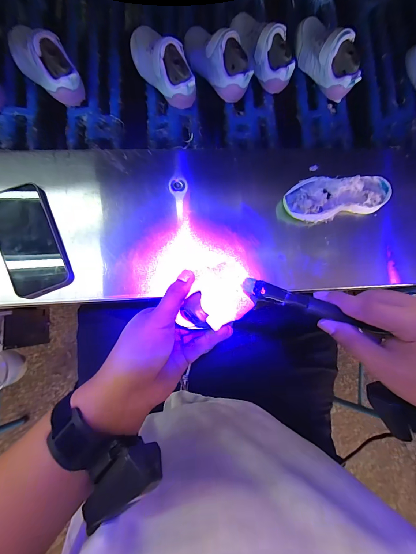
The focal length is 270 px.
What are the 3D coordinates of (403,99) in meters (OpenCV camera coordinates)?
(0.389, -0.353, 0.549)

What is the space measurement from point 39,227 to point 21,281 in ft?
0.27

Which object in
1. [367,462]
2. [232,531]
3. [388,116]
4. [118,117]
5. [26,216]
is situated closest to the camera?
[232,531]

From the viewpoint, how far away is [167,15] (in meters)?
0.50

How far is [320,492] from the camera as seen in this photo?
0.27 meters

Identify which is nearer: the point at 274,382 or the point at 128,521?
the point at 128,521

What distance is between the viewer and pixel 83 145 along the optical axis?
0.48m

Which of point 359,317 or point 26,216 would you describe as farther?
point 26,216

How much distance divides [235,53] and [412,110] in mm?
375

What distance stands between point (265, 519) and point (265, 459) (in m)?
0.08

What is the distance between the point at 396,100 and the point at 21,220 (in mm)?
719

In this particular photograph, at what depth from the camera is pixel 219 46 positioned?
45.1cm

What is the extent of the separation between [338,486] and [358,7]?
868mm

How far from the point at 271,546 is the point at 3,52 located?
79.5 cm

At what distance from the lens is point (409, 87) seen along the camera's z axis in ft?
1.81

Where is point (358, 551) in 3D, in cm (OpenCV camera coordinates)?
(12.1, 22.2, 21.9)

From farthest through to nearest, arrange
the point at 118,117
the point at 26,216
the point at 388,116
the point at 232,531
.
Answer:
the point at 388,116 → the point at 118,117 → the point at 26,216 → the point at 232,531

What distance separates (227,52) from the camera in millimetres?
450

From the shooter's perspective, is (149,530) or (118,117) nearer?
(149,530)

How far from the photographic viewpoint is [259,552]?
199 millimetres

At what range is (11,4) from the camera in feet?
1.66

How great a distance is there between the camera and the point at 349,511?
0.841ft

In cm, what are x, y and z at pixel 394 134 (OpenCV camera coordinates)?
(36.4, -27.9, 53.7)
